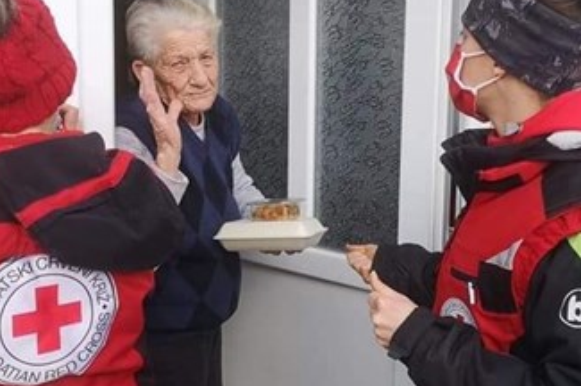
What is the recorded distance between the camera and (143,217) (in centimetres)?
143

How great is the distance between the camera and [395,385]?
245 cm

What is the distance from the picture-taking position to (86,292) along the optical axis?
4.68 ft

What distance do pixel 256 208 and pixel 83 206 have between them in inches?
31.9

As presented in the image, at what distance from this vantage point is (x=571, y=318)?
3.92 ft

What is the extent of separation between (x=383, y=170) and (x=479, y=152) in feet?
3.60

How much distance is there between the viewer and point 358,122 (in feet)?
8.25

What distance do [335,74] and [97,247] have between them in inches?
52.1

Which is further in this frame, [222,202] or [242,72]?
[242,72]

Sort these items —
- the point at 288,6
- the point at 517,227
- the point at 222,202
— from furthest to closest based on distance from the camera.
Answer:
the point at 288,6 > the point at 222,202 > the point at 517,227

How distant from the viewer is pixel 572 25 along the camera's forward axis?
1327 mm

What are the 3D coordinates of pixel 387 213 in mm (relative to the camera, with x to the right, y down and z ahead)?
(279, 59, 2495)

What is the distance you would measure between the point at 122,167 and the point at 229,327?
4.90ft

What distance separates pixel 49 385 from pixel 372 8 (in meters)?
1.44

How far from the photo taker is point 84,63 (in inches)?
69.6

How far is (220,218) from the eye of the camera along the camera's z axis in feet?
7.06

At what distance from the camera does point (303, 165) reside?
2.61 m

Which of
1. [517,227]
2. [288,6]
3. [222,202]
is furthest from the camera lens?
[288,6]

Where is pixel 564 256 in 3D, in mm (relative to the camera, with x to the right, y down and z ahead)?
(388, 90, 1220)

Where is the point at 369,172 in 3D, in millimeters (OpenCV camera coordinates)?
(230, -61, 2516)

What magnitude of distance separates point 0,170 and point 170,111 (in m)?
0.77

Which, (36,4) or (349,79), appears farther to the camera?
(349,79)

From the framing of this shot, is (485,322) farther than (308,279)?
No
